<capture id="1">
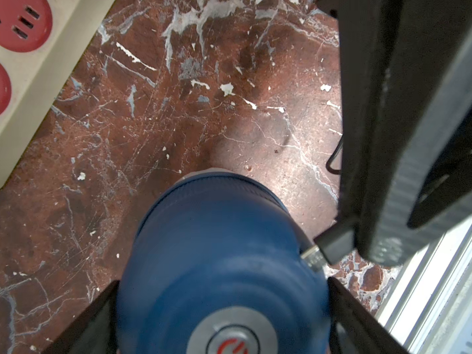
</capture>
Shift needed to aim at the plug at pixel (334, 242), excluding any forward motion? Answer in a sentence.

To aim the arm at the plug at pixel (334, 242), jog it 0.037 m to the right and 0.034 m up.

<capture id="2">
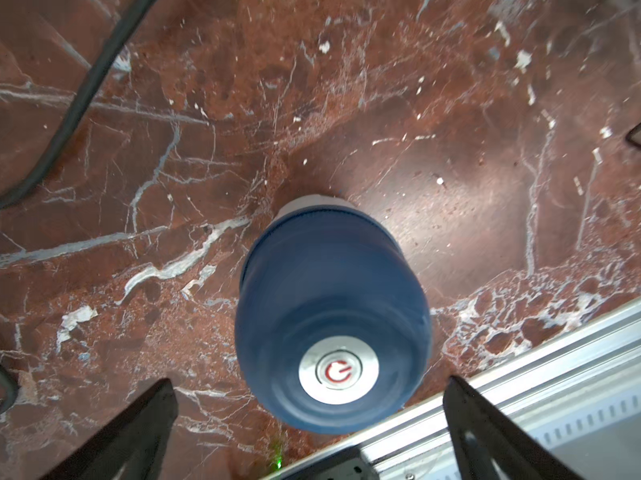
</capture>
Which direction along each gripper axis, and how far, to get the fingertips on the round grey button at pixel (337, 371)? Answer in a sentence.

The arm brings its fingertips to the round grey button at pixel (337, 371) by translating the gripper 0.011 m to the right, 0.003 m up and 0.005 m forward.

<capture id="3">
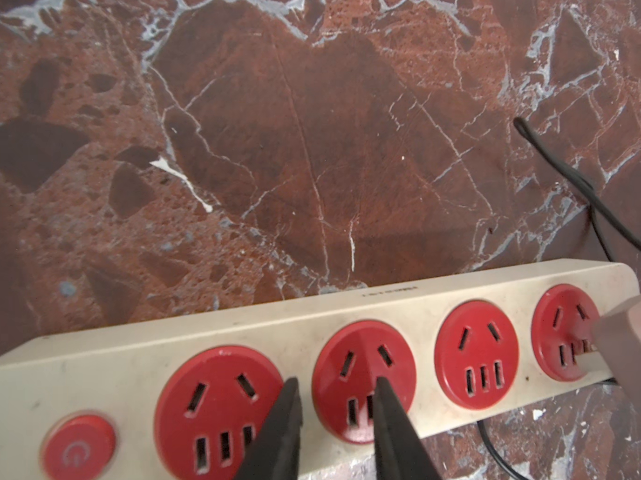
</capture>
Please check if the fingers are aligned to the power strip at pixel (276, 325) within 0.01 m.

no

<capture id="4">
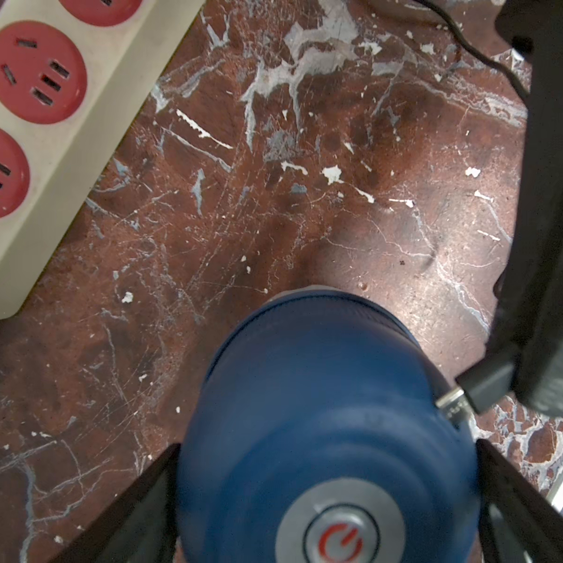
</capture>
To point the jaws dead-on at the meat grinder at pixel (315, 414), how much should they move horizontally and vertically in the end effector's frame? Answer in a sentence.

For a straight-on approach to the meat grinder at pixel (315, 414), shift the end effector 0.002 m to the left and 0.032 m up.

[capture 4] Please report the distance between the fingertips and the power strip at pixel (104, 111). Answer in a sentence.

The power strip at pixel (104, 111) sits 0.162 m from the gripper's fingertips.

